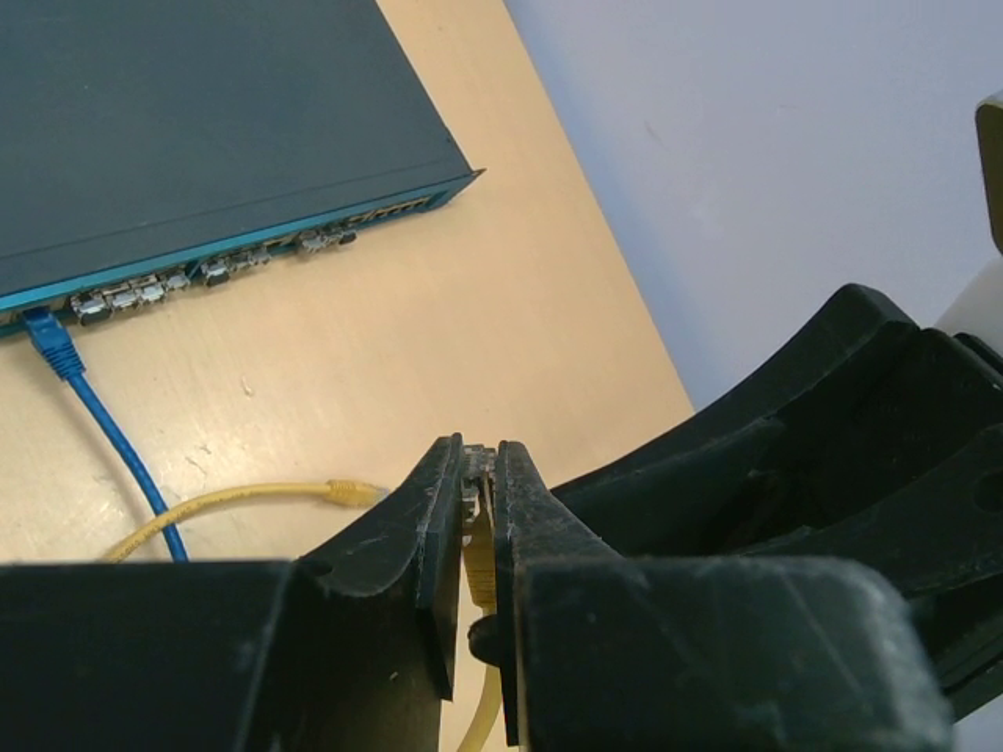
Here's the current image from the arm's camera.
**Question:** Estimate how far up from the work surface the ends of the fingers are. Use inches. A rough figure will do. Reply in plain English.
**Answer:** To bring its tips level with the work surface, the hand must descend 9in.

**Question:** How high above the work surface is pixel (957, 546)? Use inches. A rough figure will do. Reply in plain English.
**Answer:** Pixel (957, 546) is 12in above the work surface.

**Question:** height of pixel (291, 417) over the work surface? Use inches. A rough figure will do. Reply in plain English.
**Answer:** Pixel (291, 417) is 0in above the work surface.

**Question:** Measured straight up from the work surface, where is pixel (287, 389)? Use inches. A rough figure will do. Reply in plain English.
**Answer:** Pixel (287, 389) is 0in above the work surface.

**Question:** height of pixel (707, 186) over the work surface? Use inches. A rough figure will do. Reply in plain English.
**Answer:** Measured up from the work surface, pixel (707, 186) is at 4in.

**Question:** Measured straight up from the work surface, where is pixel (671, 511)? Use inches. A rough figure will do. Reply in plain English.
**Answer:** Measured up from the work surface, pixel (671, 511) is at 9in.

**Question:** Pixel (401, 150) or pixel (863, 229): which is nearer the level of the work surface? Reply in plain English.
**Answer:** The one that's lower is pixel (401, 150).

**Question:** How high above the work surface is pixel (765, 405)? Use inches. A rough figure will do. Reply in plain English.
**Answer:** Pixel (765, 405) is 11in above the work surface.

